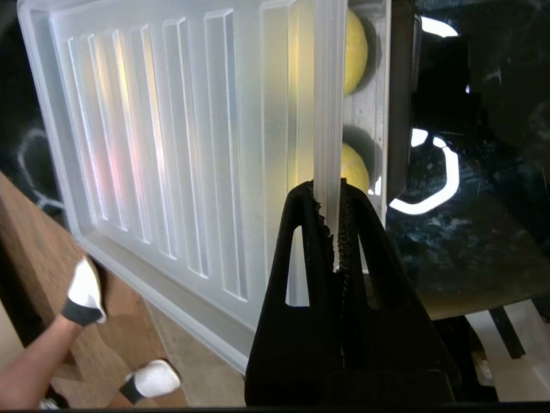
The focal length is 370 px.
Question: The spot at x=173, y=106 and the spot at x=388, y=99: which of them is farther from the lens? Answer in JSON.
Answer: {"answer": "spot at x=388, y=99"}

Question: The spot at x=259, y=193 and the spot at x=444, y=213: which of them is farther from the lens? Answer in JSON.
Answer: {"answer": "spot at x=444, y=213"}

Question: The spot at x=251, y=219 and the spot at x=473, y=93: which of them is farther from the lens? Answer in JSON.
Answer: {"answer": "spot at x=473, y=93"}

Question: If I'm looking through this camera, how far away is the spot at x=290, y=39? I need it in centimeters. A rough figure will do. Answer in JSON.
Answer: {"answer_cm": 14}

